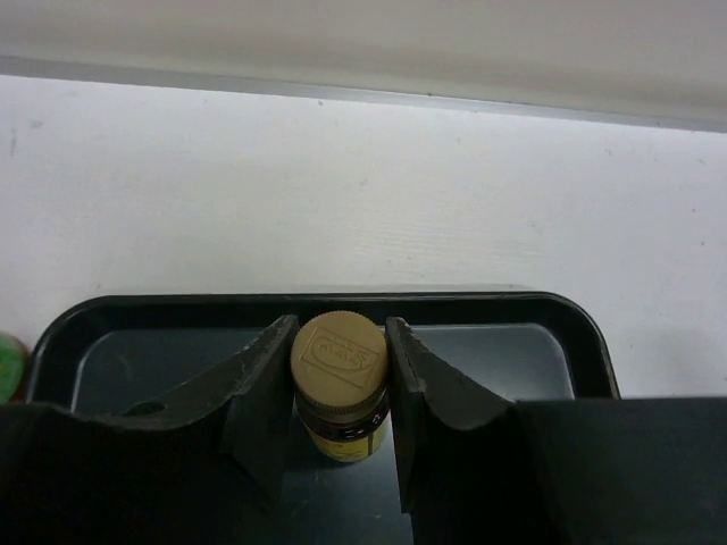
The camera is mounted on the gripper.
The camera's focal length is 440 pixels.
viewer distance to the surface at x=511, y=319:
301 mm.
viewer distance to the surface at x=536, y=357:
298 mm.
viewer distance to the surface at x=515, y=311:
296 mm.
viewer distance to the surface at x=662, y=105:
408 mm.
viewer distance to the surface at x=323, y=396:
121 mm.
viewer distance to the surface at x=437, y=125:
368 mm.
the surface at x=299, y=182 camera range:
331 mm.
